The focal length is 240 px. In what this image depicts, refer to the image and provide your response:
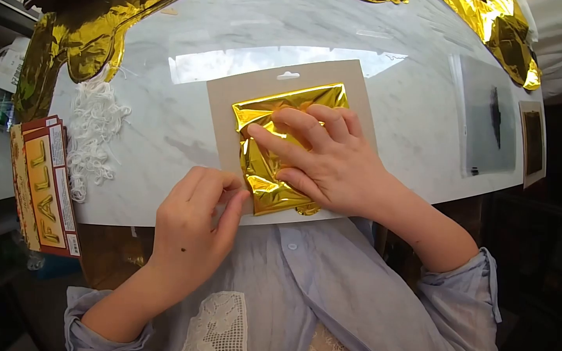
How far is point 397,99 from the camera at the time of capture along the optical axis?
28.6 cm

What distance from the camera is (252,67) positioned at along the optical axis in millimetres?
263

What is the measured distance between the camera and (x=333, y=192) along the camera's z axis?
0.829 feet

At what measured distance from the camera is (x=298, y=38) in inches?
10.45

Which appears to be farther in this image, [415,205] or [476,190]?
[476,190]

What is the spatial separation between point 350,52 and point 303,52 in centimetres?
6.3

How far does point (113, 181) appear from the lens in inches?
10.45

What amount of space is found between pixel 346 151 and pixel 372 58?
142 millimetres

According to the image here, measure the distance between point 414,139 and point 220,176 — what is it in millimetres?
257

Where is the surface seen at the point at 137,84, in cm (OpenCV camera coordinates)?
(-18.3, -11.5, 25.3)

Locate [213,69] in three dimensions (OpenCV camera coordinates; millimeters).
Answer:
(-80, -127, 261)

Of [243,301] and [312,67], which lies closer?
[243,301]

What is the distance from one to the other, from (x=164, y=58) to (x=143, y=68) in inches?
1.28

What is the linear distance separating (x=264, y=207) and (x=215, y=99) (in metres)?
0.140

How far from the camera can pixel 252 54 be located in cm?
26.2

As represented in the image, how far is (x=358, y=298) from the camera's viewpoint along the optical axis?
221 millimetres

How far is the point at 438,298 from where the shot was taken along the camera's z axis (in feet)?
0.816

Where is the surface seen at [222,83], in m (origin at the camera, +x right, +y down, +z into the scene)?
(-0.069, -0.109, 0.265)

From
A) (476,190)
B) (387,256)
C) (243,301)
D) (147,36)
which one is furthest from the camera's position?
(387,256)

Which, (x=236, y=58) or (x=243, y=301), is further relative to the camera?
(x=236, y=58)

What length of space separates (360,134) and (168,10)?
0.300 metres

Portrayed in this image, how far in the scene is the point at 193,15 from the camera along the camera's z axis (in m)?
0.247

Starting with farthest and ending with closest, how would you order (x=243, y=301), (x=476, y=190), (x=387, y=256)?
(x=387, y=256) → (x=476, y=190) → (x=243, y=301)
